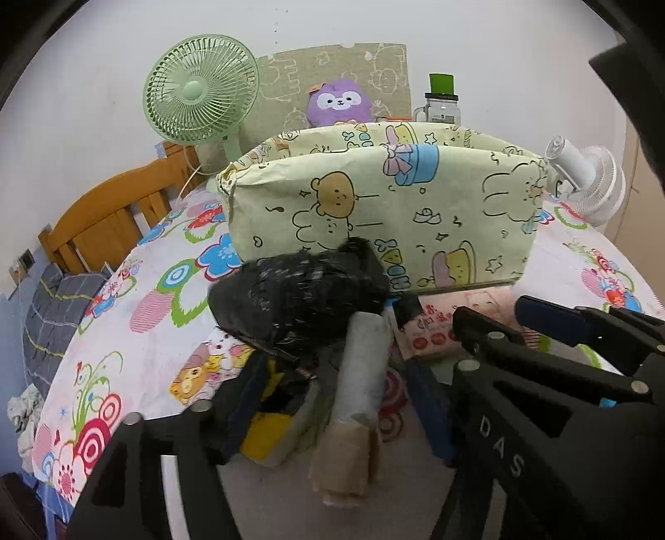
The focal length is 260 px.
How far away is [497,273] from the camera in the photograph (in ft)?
0.494

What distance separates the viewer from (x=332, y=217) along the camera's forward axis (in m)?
0.125

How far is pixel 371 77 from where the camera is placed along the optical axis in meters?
0.442

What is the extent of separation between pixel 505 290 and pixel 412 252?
7.7 centimetres

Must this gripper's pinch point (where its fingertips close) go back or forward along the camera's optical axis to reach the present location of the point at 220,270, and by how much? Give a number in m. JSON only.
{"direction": "forward", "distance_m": 0.096}

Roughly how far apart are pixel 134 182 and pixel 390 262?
765 millimetres

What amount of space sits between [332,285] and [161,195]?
2.332 feet

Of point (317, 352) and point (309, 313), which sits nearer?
point (309, 313)

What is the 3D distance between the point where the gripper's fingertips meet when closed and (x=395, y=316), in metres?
0.046

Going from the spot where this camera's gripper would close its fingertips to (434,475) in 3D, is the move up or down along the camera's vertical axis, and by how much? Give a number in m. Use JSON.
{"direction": "down", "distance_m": 0.048}

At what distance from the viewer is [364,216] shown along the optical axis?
0.407 feet

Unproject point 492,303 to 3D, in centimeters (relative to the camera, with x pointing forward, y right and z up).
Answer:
(14.2, 10.1, -0.9)

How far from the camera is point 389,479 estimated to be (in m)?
0.089

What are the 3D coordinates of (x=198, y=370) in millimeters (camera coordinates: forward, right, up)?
(116, -72, -42)

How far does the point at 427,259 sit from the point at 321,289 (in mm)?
69

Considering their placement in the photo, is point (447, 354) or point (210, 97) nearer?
point (447, 354)

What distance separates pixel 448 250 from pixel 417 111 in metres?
0.463

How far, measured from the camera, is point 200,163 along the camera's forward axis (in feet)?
1.764

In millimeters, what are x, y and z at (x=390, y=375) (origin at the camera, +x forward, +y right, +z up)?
(129, 29, -46)

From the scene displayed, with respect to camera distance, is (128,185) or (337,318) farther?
(128,185)

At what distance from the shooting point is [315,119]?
43.8 centimetres

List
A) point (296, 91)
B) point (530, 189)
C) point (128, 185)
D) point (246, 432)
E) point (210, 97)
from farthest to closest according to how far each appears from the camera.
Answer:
point (128, 185) → point (296, 91) → point (210, 97) → point (530, 189) → point (246, 432)

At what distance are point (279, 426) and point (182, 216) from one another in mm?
411

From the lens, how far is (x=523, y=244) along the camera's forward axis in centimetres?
13.5

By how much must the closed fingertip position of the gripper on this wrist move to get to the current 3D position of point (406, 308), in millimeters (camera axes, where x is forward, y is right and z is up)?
(21, 43, 23)

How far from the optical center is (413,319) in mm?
144

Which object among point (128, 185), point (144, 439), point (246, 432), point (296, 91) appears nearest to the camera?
point (144, 439)
